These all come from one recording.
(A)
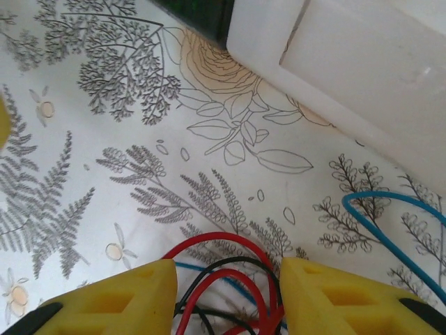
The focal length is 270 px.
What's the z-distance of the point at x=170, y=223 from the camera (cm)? 11.6 cm
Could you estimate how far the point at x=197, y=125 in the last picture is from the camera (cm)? 10.9 cm
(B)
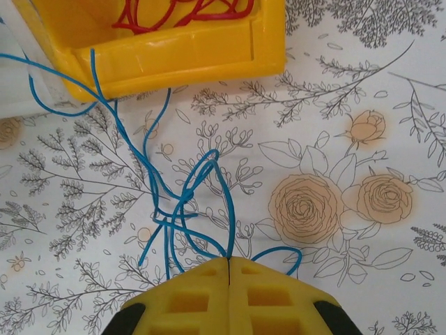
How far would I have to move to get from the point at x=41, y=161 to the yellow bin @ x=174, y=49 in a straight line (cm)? 13.1 cm
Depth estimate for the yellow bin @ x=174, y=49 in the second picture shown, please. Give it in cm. 13.5 cm
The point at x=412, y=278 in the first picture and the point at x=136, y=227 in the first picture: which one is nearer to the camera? the point at x=412, y=278 in the first picture
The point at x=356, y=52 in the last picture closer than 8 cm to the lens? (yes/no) no
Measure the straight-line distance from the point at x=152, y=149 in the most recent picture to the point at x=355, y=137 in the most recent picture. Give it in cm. 12.1 cm
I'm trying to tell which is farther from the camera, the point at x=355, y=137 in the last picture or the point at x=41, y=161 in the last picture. the point at x=41, y=161 in the last picture
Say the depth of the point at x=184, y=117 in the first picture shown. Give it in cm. 11.0 cm
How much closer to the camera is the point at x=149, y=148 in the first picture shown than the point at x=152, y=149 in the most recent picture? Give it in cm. 6.0 cm
